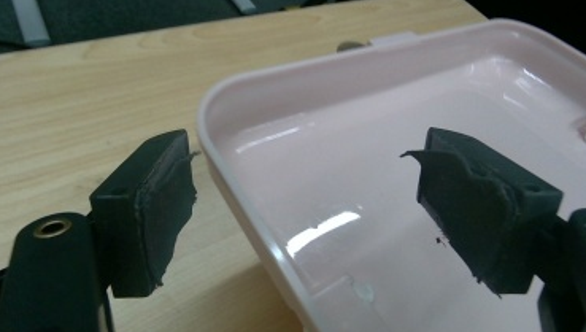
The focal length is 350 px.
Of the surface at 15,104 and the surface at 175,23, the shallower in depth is the surface at 15,104.
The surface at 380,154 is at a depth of 5.9 inches.
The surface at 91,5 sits 48.8 inches from the camera.
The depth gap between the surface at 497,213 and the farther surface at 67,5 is 44.6 inches.
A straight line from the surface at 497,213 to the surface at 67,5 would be 60.7 inches long.
